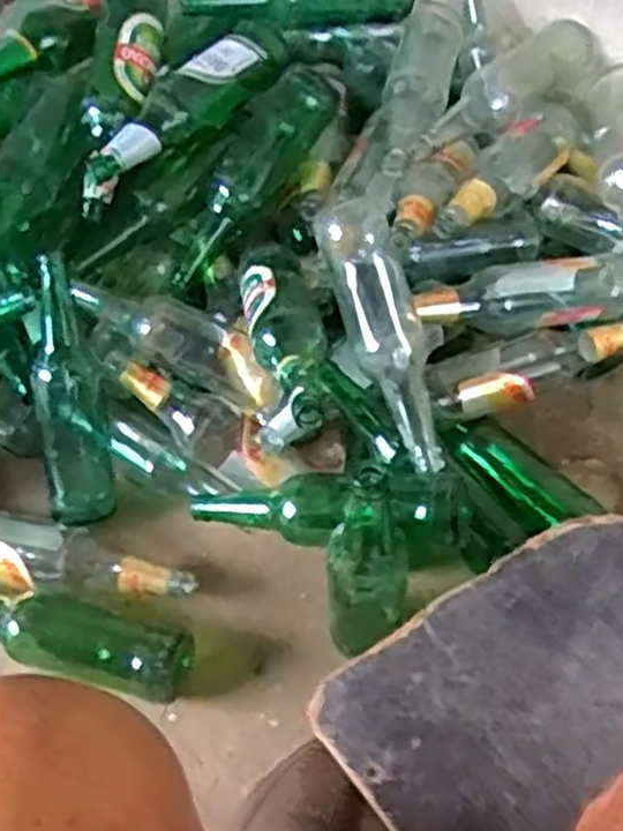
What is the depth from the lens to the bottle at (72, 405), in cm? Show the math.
Edges: (42, 254), (88, 524)
True size across the line of sight ≈ 26.8 cm
Apparent size = √((88 − 42)² + (524 − 254)²) = 274 px
Focal length ≈ 880 px
Distance from the camera = focal length × true size / apparent size = 880 × 26.8 / 274 = 86.1 cm
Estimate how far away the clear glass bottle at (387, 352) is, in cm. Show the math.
Edges: (339, 201), (430, 475)
True size across the line of sight ≈ 27.1 cm
Apparent size = √((430 − 339)² + (475 − 201)²) = 289 px
Distance from the camera = focal length × true size / apparent size = 880 × 27.1 / 289 = 82.5 cm
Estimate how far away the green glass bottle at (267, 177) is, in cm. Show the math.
Edges: (323, 70), (179, 288)
True size across the line of sight ≈ 28.1 cm
Apparent size = √((323 − 179)² + (288 − 70)²) = 261 px
Distance from the camera = focal length × true size / apparent size = 880 × 28.1 / 261 = 94.7 cm
